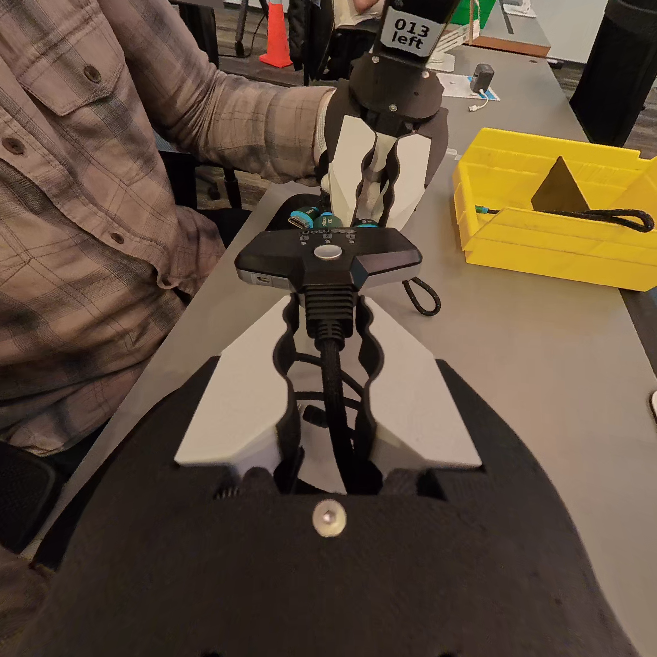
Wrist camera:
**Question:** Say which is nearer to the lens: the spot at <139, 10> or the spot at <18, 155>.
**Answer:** The spot at <18, 155> sits closer.

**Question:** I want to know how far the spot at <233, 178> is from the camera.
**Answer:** Looks like 71.9cm.

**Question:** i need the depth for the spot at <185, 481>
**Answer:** Around 5.9cm.

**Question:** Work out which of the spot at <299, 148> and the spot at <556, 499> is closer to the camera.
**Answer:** Looks like the spot at <556, 499>.

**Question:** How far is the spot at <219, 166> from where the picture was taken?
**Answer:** 42.3cm.

